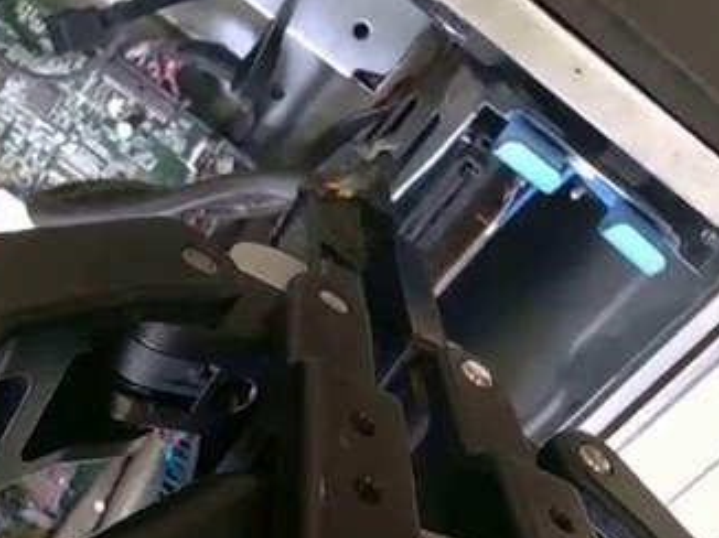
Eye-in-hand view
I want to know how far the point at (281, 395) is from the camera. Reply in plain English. It's about 4 inches away.
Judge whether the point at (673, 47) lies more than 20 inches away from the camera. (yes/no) No
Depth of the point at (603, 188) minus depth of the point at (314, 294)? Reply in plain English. Roughly 3 inches farther from the camera.
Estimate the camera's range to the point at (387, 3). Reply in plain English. 9 inches from the camera.
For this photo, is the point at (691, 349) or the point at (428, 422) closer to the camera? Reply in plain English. Should be the point at (428, 422).
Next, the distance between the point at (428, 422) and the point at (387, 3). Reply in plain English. I get 6 inches.
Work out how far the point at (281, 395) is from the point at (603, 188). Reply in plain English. About 5 inches.
